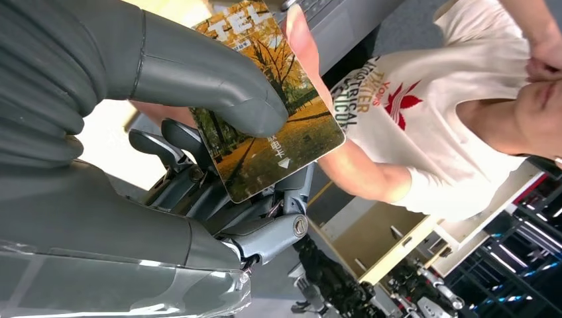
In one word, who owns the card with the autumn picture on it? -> Unknown
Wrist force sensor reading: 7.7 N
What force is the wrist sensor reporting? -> The wrist sensor is reporting a force of 7.7 N.
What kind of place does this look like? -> An indoor workshop or lab
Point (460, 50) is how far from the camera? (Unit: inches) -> 24.9 inches.
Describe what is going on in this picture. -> A dark robotic gripper is close to a card printed with an autumn scene of trees and yellow leaves, which a person's hand is also touching. The person wears a white T-shirt with a red design on it. Behind them is an indoor space with shelving and some dark mechanical equipment.
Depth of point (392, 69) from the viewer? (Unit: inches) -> 28.8 inches.
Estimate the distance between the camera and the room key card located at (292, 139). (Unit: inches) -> 5.0 inches.
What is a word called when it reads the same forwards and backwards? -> It is called a palindrome.
